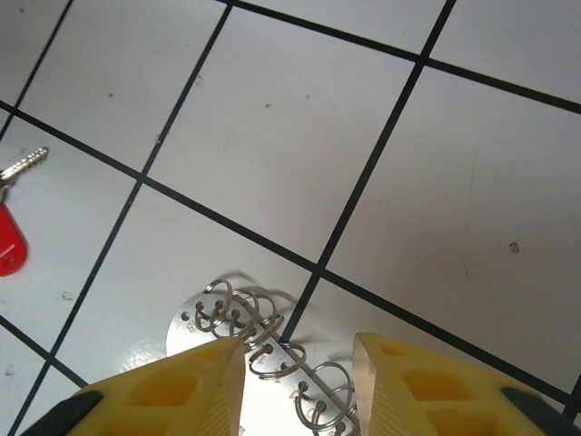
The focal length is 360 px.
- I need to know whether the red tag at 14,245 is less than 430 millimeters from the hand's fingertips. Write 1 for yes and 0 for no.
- 1
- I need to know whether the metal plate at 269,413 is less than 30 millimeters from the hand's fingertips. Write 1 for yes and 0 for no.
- 0
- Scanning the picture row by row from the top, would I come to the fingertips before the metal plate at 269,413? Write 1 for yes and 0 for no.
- 1
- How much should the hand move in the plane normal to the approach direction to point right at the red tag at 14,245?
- left: 149 millimeters, down: 23 millimeters
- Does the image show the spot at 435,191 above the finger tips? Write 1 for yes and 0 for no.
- 1
